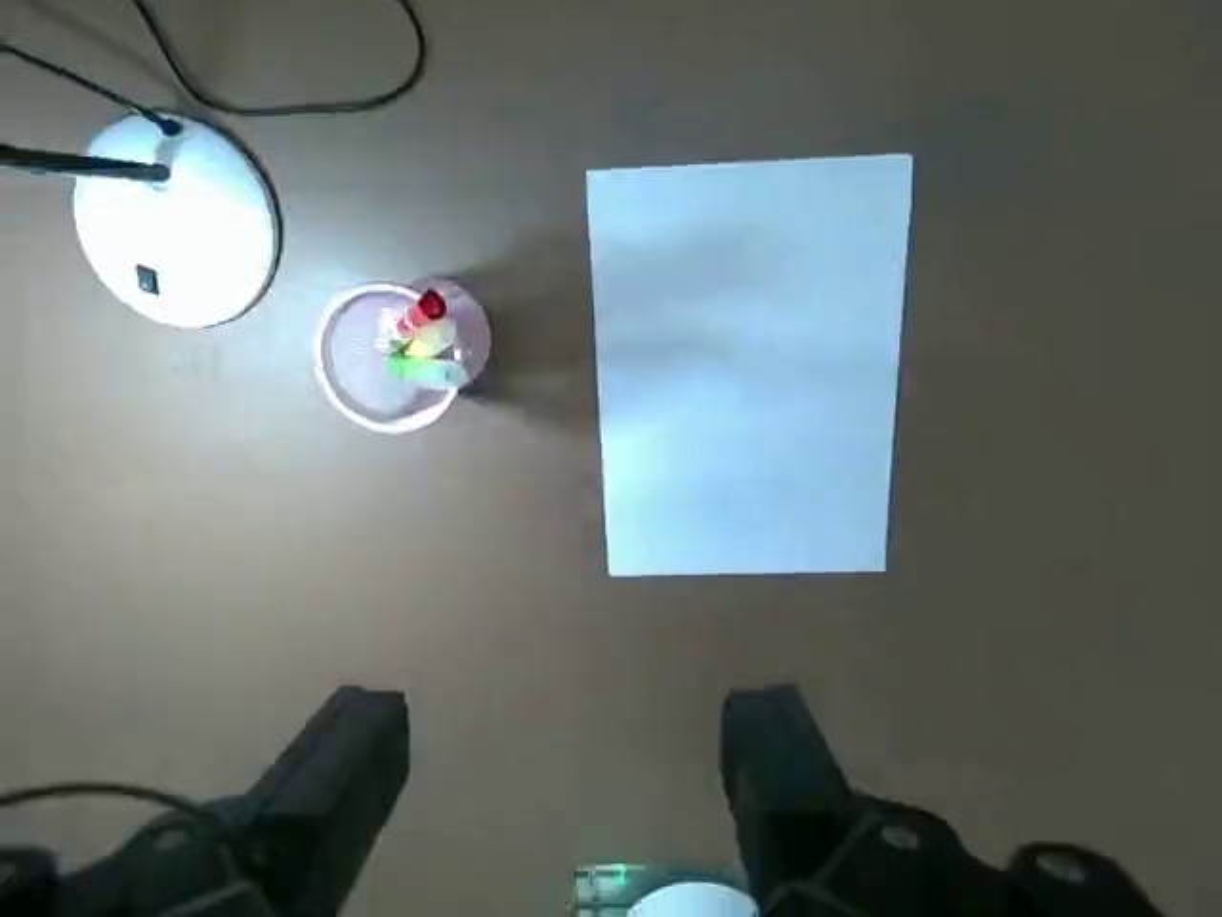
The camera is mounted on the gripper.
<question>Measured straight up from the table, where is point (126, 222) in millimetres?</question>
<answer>28mm</answer>
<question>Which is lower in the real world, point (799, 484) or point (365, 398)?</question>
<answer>Point (799, 484)</answer>
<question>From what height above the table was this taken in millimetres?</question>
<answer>526mm</answer>
